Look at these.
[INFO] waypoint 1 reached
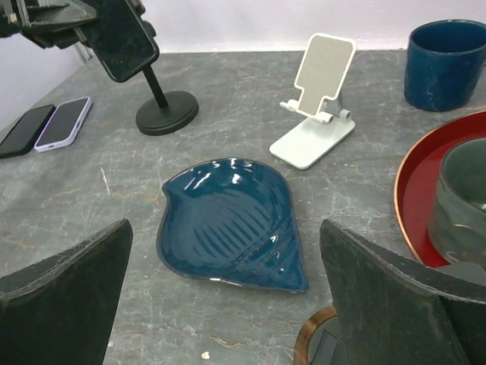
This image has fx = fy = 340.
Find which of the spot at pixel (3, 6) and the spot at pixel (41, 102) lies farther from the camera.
My answer is the spot at pixel (41, 102).

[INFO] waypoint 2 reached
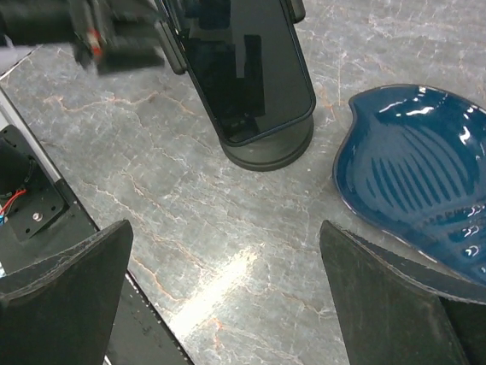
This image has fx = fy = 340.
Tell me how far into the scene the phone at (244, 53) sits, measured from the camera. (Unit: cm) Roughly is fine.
The depth is 22 centimeters.

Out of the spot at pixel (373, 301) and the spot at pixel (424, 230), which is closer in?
The spot at pixel (373, 301), by the look of it.

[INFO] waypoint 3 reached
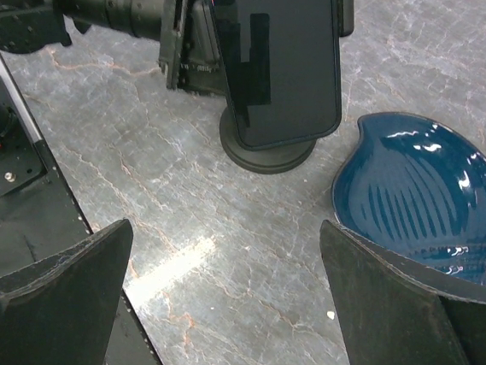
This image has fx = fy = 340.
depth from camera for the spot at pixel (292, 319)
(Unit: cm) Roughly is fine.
I'd estimate 31 centimeters.

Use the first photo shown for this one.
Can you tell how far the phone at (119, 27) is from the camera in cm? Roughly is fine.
It's 42 centimeters away.

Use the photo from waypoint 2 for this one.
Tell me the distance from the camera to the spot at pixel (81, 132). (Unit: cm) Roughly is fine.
About 46 centimeters from the camera.

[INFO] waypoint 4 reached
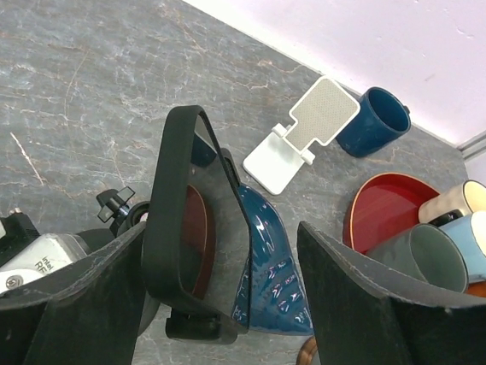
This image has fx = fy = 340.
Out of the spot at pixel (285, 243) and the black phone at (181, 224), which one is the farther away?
The farther one is the spot at pixel (285, 243).

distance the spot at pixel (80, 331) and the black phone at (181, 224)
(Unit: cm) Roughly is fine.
Approximately 4 centimeters.

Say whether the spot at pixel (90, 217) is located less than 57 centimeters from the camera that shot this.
yes

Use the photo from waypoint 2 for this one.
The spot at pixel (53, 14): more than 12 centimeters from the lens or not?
yes

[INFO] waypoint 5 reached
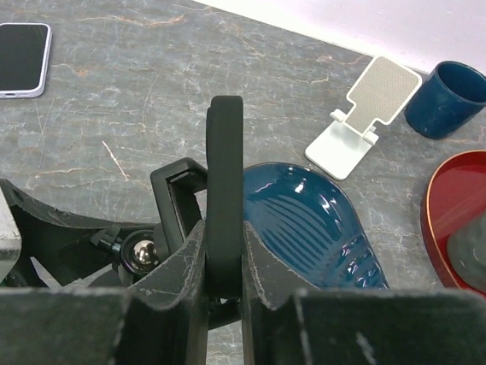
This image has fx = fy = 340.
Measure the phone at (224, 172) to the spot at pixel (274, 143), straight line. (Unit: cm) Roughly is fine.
Roughly 36 centimeters.

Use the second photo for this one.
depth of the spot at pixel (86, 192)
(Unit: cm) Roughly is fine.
Somewhere near 42 centimeters.

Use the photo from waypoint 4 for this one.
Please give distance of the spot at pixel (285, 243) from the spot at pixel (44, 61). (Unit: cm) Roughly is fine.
Roughly 36 centimeters.

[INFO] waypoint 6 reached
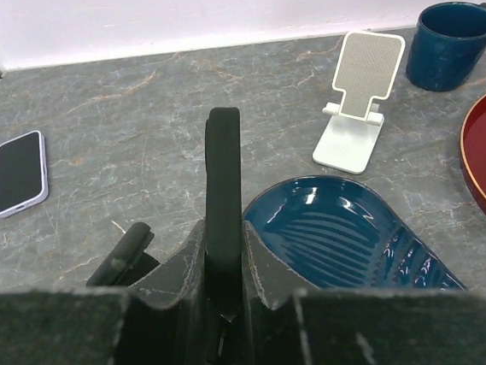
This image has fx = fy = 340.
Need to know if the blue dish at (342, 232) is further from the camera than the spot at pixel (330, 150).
no

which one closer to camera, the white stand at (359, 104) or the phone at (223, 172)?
The phone is closer.

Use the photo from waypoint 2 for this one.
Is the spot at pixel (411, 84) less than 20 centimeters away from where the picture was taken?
no

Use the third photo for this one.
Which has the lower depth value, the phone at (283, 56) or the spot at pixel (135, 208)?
The phone at (283, 56).

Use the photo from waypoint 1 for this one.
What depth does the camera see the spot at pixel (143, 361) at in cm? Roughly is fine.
Somewhere near 30 centimeters.

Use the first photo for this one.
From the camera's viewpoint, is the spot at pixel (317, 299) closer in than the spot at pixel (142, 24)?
yes

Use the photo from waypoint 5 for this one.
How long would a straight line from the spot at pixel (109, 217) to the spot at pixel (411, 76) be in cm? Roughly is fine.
Estimated: 39 centimeters.

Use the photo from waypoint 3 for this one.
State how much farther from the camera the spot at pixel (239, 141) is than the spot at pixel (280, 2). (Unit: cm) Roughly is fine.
It's 5 centimeters deeper.

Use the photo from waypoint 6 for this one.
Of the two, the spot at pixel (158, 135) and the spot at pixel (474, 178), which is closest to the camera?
The spot at pixel (474, 178), by the look of it.

